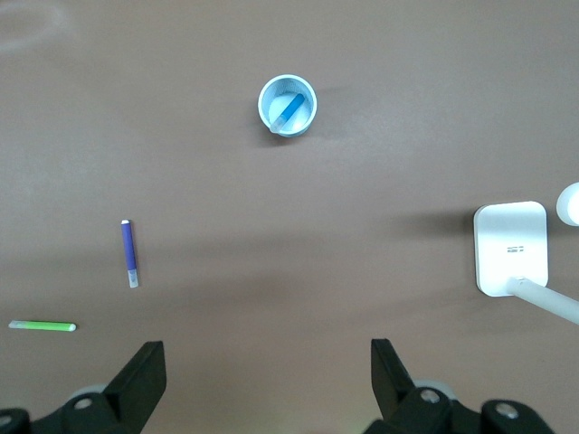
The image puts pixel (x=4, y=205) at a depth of 683 mm.
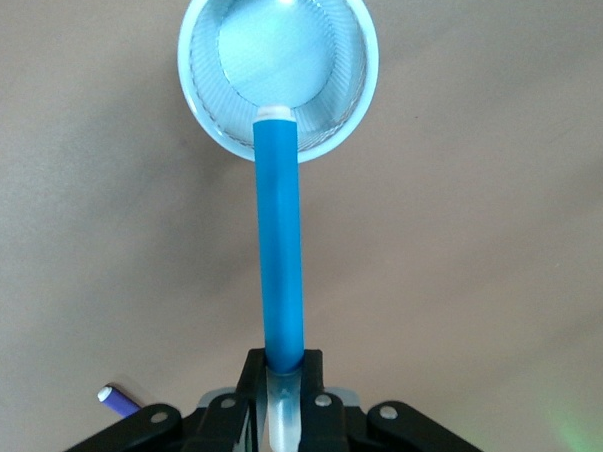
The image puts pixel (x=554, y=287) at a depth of 367 mm.
